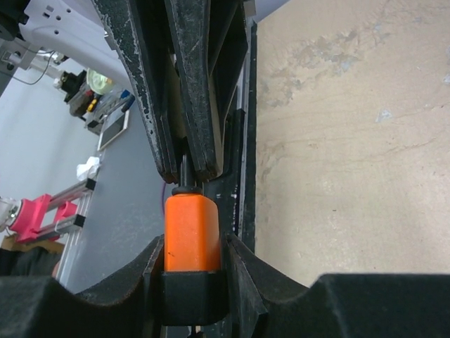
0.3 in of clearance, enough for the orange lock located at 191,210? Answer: no
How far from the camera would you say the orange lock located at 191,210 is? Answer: Close to 10.8 cm.
